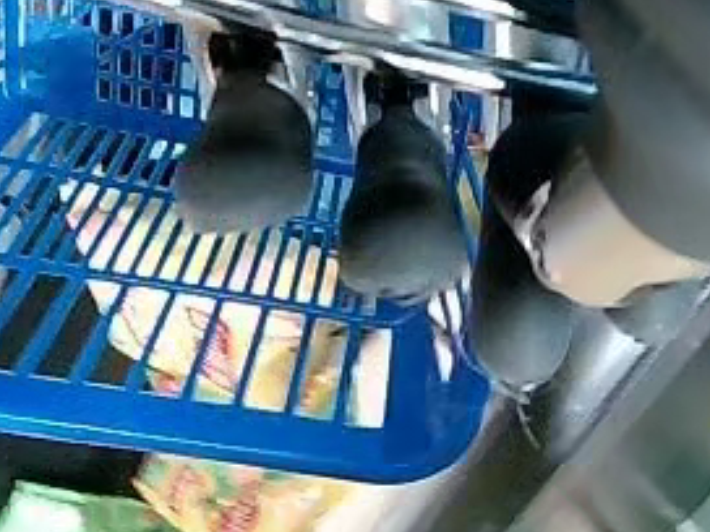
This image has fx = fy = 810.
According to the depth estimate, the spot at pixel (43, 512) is 79.8 centimetres from the camera.
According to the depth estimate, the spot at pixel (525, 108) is 12.7 centimetres from the camera.
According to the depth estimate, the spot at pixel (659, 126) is 7.1 centimetres from the camera.
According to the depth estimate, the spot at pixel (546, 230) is 10.5 centimetres from the camera.
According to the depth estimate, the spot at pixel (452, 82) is 13.0 centimetres from the camera.
